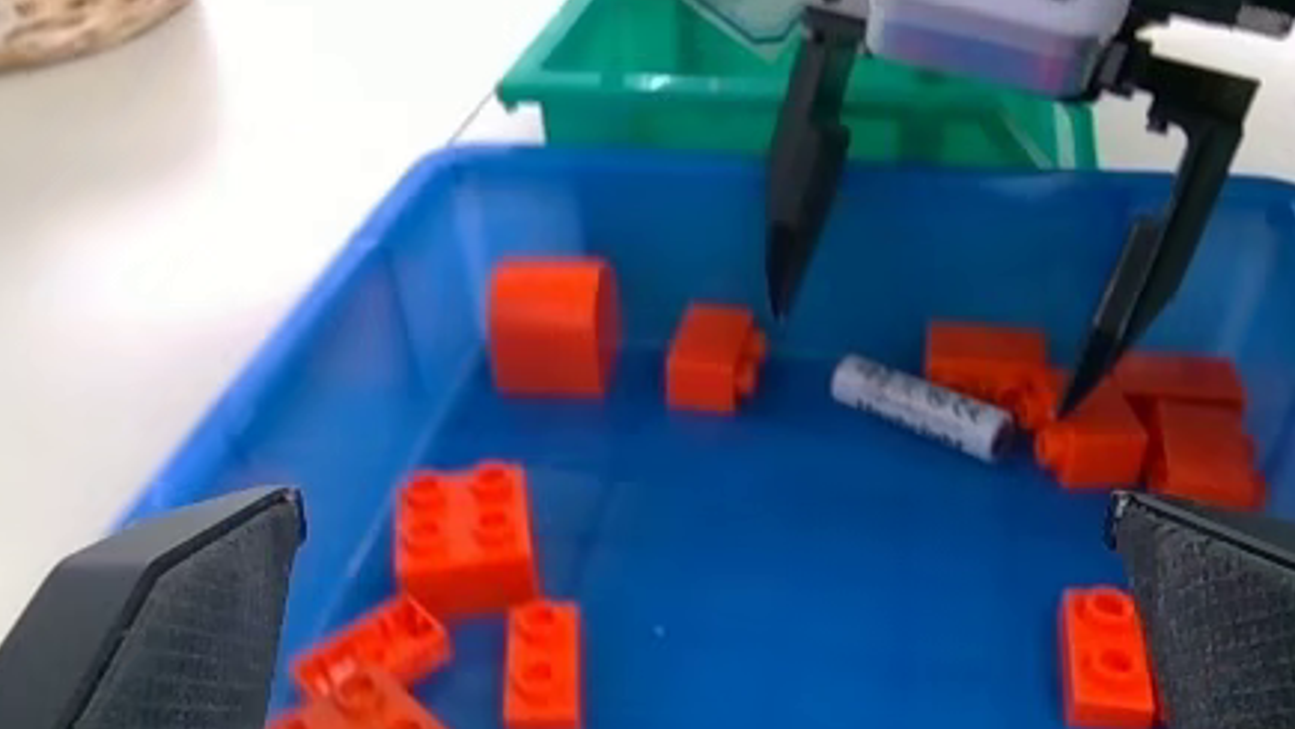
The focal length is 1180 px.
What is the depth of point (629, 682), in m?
0.247
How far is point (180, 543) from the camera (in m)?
0.080
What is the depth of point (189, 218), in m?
0.436
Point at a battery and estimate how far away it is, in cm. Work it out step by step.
Position in the image: (945, 418)
Opposite edges: (836, 376), (1011, 442)
Size in the image = √((1011 - 836)² + (442 - 376)²) = 187 px
Physical size ≈ 4.7 cm
Depth = focal length × physical size / size in the image = 1180 × 4.7 / 187 = 29.7 cm
